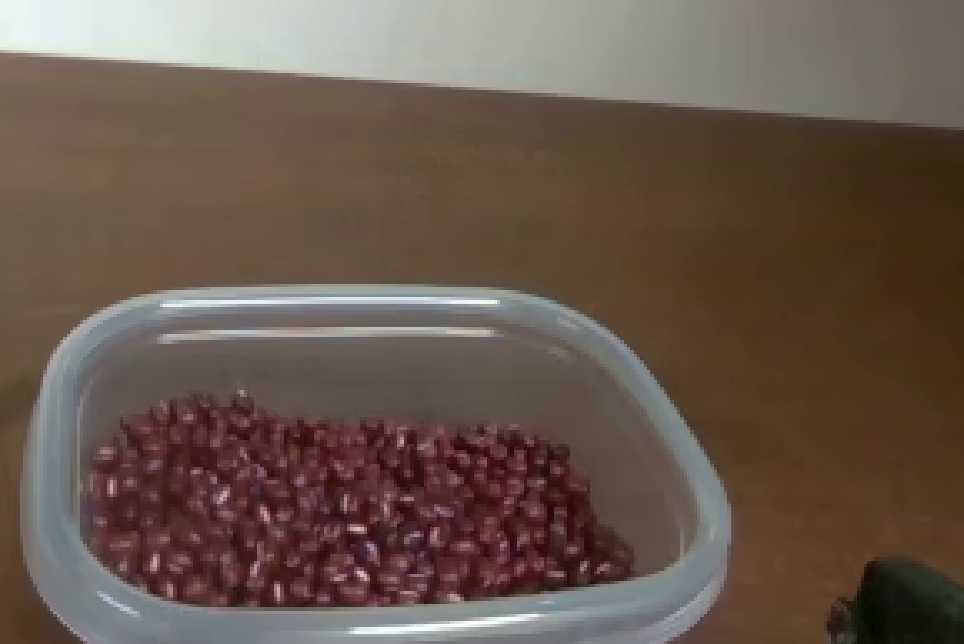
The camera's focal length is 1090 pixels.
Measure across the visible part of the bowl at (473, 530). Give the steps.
Actual span ≈ 15.7 cm
Opposite edges: (21, 530), (728, 530)
Span in pixels = 728 − 21 = 707 px
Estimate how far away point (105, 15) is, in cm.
60.0
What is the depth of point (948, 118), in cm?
69.6
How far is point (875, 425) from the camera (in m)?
0.41
